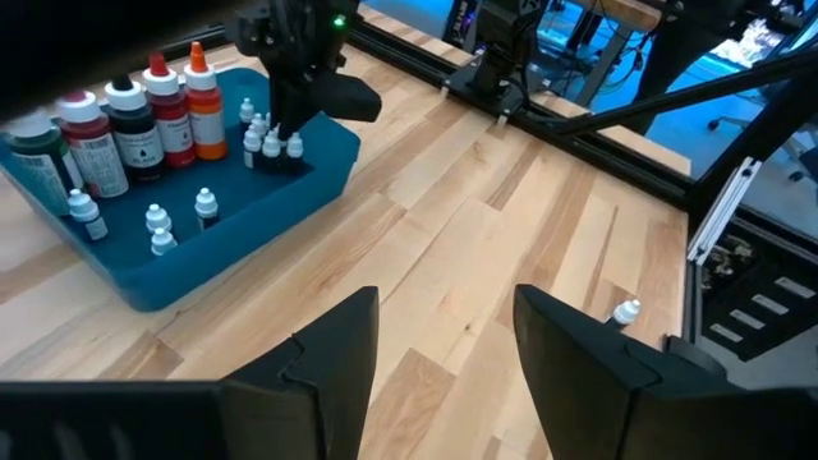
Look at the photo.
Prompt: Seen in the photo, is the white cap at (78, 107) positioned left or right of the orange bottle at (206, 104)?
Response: left

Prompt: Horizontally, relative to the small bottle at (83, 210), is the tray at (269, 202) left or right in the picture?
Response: right

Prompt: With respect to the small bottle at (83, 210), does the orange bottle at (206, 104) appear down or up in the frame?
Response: up

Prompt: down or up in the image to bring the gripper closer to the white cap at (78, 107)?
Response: up

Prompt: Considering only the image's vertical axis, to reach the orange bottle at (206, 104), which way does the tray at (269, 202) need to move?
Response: up

